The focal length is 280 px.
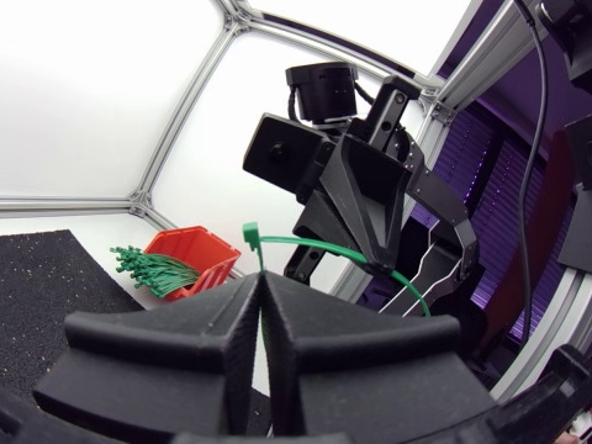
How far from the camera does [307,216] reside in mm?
163

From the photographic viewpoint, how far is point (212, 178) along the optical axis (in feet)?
2.759

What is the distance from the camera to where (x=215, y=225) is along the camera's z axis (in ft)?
2.794

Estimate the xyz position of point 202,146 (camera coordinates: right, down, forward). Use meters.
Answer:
(-0.296, -0.243, 0.839)

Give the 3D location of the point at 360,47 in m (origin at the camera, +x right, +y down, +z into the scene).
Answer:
(0.220, -0.537, 0.738)

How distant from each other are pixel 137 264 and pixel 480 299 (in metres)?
2.892

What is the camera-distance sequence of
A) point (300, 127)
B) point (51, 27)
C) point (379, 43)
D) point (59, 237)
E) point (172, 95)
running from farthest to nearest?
point (172, 95), point (379, 43), point (59, 237), point (51, 27), point (300, 127)

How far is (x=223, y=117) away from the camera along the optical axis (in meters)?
0.821

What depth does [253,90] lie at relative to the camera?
80.0 centimetres

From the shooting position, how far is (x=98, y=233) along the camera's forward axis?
59.4 cm

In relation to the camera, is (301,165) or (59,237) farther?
(59,237)

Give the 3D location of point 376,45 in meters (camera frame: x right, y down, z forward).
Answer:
(0.236, -0.472, 0.630)

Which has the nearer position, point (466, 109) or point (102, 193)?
point (102, 193)

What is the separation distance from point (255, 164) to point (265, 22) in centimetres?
83.4

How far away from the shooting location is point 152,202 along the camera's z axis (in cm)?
87.9

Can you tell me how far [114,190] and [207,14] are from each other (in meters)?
0.645

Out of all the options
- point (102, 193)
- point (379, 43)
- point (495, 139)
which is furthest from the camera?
point (495, 139)

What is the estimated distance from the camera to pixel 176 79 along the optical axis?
741 mm

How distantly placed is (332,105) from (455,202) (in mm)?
261

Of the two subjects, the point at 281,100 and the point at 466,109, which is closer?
the point at 281,100

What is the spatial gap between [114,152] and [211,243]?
399 mm

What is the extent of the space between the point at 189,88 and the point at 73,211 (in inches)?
21.23

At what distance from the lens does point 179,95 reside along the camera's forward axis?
2.606ft
